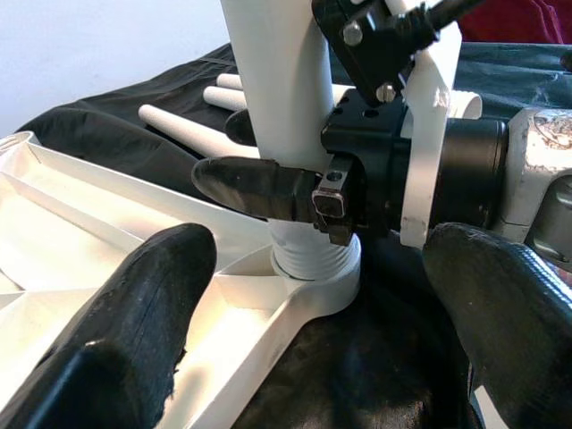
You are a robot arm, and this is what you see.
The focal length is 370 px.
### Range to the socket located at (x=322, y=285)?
0.200 m.

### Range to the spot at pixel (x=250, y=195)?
0.156 m.

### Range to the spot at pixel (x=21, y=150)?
0.391 m.

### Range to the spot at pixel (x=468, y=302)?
0.082 m.

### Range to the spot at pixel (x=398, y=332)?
0.193 m.

